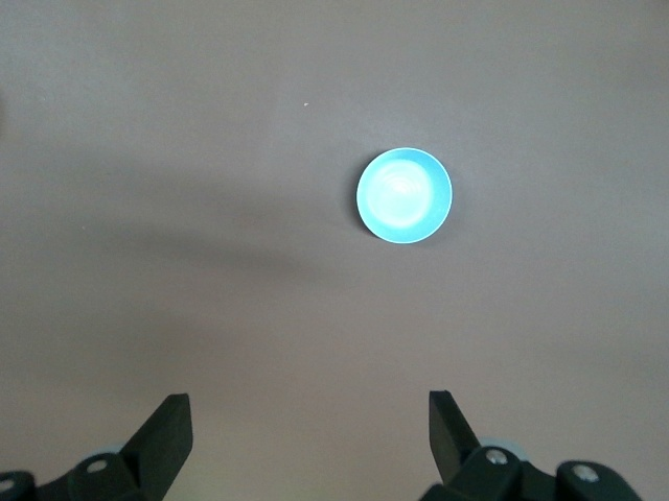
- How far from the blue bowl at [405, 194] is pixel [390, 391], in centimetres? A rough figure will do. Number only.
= 29
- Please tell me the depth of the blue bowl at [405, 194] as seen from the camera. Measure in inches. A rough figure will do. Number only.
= 21
